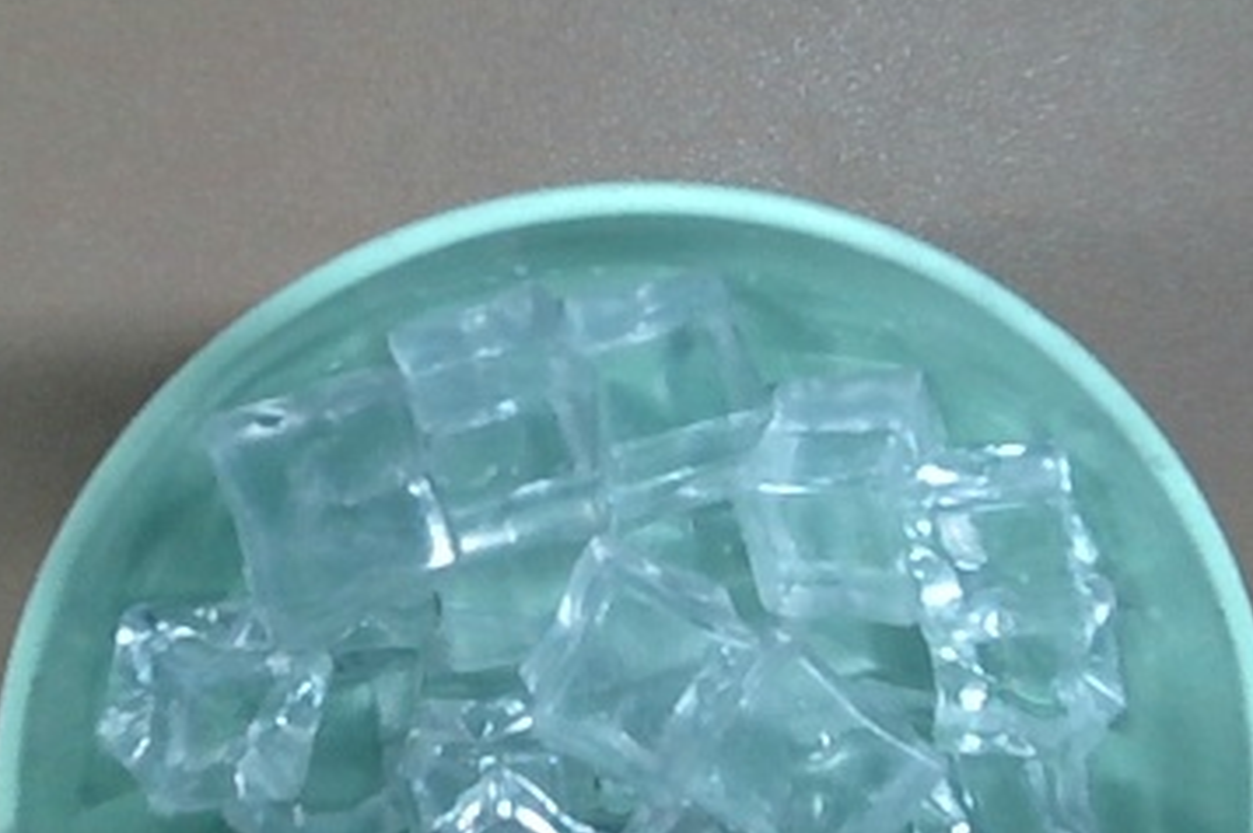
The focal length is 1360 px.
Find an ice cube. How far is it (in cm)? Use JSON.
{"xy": [323, 474], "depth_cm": 15.0}
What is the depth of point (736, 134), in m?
0.187
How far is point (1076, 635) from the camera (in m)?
0.156
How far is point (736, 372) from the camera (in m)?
0.158
